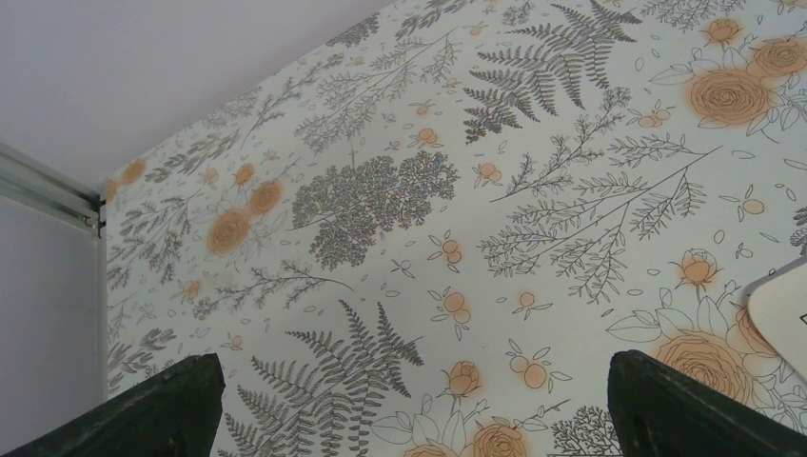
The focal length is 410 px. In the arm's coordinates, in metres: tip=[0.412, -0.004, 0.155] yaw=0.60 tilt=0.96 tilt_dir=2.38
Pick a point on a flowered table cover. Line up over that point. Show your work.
Flowered table cover: at (488, 202)
Spot straight below the gripper: (494, 416)
Offset right in the picture ≈ 0.010 m
Offset up in the picture ≈ 0.129 m
Picture right, in the arm's axes = (cos(yaw), sin(yaw)) = (cos(0.60), sin(0.60)) = (0.825, 0.565)
Picture up, in the arm's axes = (-sin(yaw), cos(yaw)) = (-0.565, 0.825)
Move = offset right × picture right + offset up × picture up = 0.010 × (0.825, 0.565) + 0.129 × (-0.565, 0.825) = (-0.065, 0.112) m
Goal = tip + move = (0.412, -0.004) + (-0.065, 0.112) = (0.347, 0.108) m
Distance to move = √((-0.065)² + 0.112²) = 0.129 m
Lined up to begin with (within 0.02 m)? 0.129 ≥ 0.02, so no
